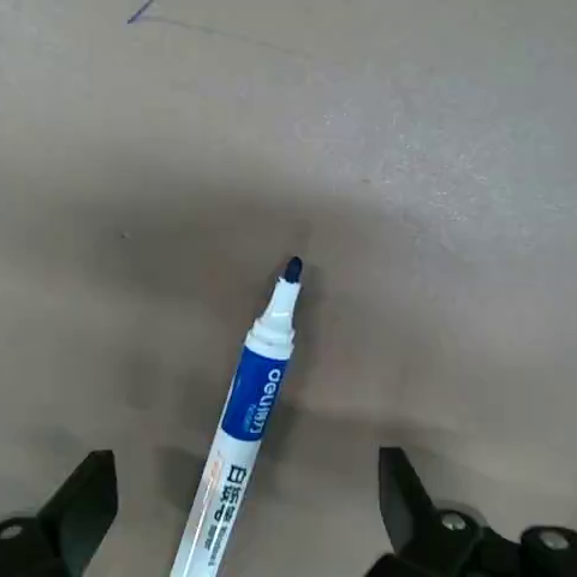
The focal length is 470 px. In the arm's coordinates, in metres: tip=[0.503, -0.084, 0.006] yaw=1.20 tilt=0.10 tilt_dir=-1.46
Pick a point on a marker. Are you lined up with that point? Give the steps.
Marker: at (239, 438)
Going straight down, the gripper lands at: (251, 453)
Gap right in the picture ≈ -0.003 m
Gap up in the picture ≈ 0.010 m
Picture right, in the arm's axes = (cos(yaw), sin(yaw)) = (cos(1.20), sin(1.20)) = (0.362, 0.932)
Picture up, in the arm's axes = (-sin(yaw), cos(yaw)) = (-0.932, 0.362)
Move = gap right × picture right + gap up × picture up = -0.003 × (0.362, 0.932) + 0.010 × (-0.932, 0.362) = (-0.010, 0.001) m
New position = tip + move = (0.503, -0.084) + (-0.010, 0.001) = (0.493, -0.083) m
Distance to move = √((-0.010)² + 0.001²) = 0.010 m
Lined up (within 0.02 m)? 0.010 < 0.02, so yes
